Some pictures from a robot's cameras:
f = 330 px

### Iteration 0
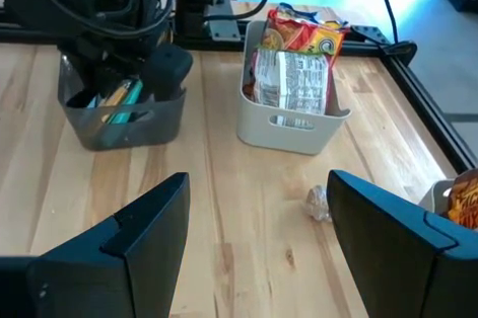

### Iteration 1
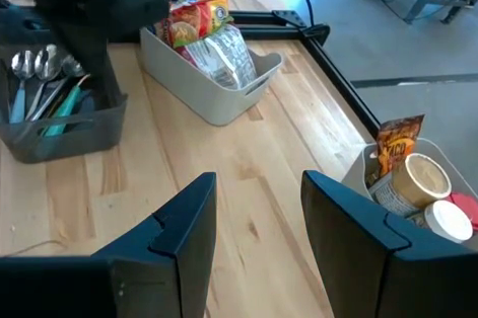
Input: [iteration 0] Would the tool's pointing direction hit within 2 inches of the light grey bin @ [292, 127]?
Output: no
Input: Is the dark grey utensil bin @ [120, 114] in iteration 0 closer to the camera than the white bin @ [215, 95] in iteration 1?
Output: yes
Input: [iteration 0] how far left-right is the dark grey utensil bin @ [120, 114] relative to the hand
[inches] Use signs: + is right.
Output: -5.5
